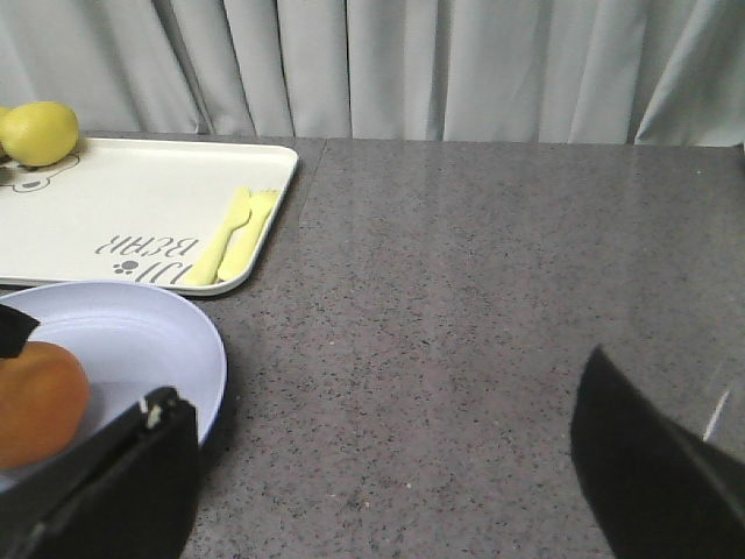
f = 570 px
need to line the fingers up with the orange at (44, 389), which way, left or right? left
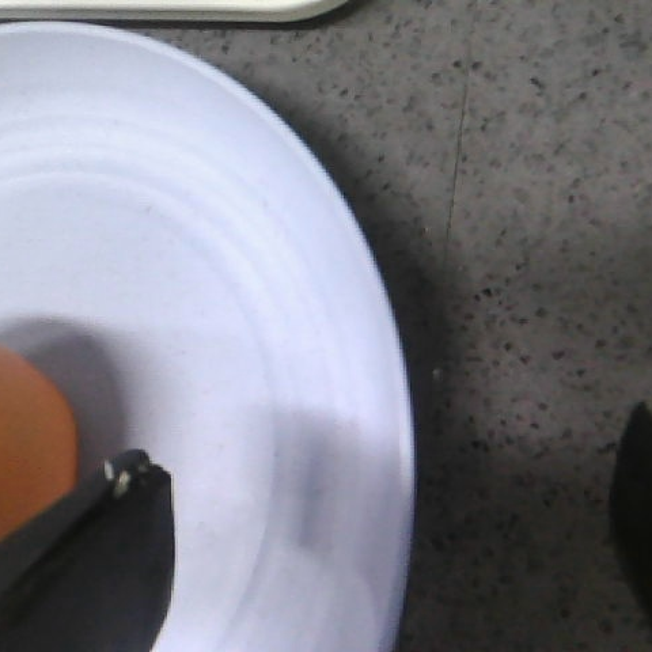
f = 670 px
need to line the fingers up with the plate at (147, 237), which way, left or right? left
